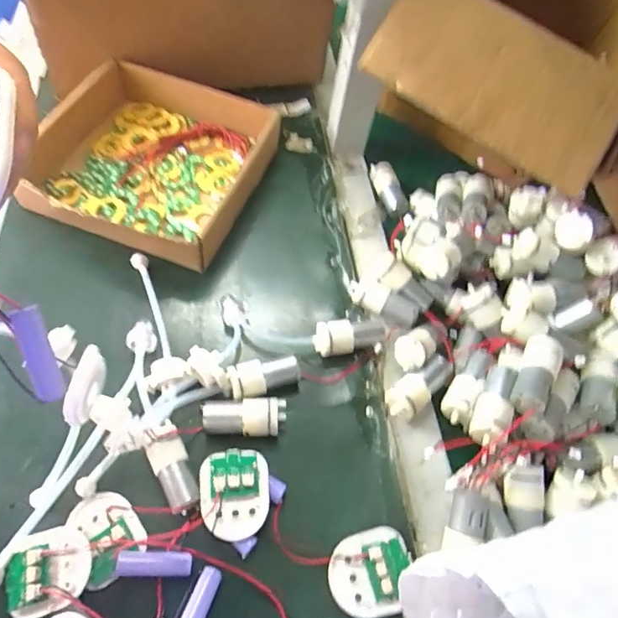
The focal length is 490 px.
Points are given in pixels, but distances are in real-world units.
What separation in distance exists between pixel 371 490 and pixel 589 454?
169mm

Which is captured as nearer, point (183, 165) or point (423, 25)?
point (423, 25)

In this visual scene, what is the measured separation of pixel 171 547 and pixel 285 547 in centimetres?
8.1

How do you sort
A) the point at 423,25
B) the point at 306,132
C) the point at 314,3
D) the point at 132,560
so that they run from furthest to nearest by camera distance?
the point at 306,132 → the point at 314,3 → the point at 423,25 → the point at 132,560

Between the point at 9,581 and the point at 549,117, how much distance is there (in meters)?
0.54

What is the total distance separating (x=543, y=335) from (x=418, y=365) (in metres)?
0.10

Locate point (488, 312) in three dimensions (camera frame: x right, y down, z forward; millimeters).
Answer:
(160, 2, 442)

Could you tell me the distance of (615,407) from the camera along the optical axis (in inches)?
15.30

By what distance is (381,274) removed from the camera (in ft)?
1.53

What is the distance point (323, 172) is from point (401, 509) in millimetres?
365

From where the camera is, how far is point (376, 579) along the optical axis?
34.8cm

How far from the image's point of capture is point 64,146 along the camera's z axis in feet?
2.01

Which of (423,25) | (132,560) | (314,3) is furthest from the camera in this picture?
(314,3)

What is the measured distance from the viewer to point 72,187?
1.655ft

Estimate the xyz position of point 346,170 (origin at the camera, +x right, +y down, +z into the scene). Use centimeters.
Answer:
(4.4, -16.4, 57.2)

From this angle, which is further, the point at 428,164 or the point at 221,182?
the point at 428,164

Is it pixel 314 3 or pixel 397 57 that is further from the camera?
pixel 314 3

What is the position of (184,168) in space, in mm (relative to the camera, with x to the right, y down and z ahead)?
(-139, -158, 532)

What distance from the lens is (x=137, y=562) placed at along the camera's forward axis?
33.7 centimetres

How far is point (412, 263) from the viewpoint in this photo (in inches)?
18.54

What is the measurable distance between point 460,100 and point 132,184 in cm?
33.8

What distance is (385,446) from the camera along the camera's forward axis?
405 millimetres

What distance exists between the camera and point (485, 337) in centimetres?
44.0
